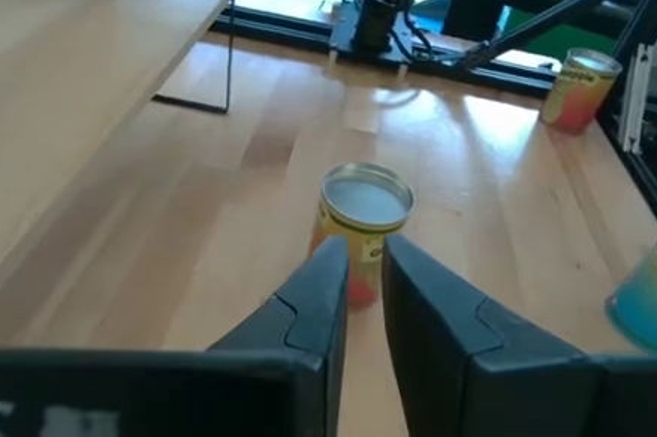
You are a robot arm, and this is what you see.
Prompt: What's the distance to the orange-labelled can near x=590, y=71 from the camera position? I need it in centimeters. Leave out the unit.
Response: 61.2

Prompt: Estimate the actual length of the orange-labelled can near x=590, y=71. I need it in centimeters. Leave out the unit.
Response: 11.0

Prompt: Give your best guess for how wide the orange-labelled can near x=590, y=71 is. I need it in centimeters. Leave out the unit.
Response: 6.1

